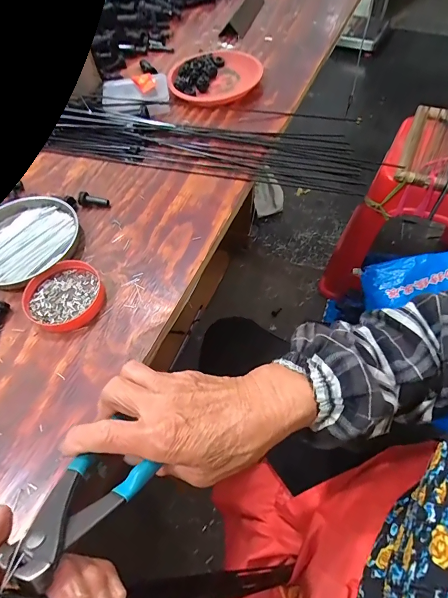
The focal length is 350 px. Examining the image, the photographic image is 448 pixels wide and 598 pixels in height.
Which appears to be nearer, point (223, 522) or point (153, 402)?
point (153, 402)

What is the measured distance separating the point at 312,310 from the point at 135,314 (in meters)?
0.97

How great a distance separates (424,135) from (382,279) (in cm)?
44.1

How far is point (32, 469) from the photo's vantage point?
0.972 feet

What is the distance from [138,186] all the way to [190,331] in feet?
2.62

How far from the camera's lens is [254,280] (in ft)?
4.24

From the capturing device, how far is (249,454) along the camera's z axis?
23.7 centimetres

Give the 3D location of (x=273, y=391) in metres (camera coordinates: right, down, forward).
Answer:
(0.036, 0.067, 0.256)

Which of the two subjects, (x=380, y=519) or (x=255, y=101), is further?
(x=255, y=101)

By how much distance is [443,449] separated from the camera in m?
0.23

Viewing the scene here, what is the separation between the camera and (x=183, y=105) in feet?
1.85

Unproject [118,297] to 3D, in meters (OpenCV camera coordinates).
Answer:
(-0.113, -0.001, 0.379)

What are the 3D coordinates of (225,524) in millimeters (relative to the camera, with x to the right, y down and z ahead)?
(3, 333, 523)

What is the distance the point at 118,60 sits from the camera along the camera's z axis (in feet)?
2.12

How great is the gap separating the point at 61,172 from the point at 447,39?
180.8cm

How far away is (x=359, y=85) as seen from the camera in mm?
1538

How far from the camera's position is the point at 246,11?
73.5 centimetres

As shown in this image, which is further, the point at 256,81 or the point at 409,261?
the point at 409,261

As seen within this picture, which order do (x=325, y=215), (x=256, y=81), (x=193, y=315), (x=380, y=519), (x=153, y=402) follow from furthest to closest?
(x=325, y=215), (x=193, y=315), (x=256, y=81), (x=380, y=519), (x=153, y=402)

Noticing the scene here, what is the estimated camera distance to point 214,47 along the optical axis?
0.66m

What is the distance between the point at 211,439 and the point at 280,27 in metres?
0.77

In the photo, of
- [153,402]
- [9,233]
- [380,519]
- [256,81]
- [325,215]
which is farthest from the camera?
[325,215]

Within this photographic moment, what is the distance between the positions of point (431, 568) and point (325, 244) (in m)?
1.27
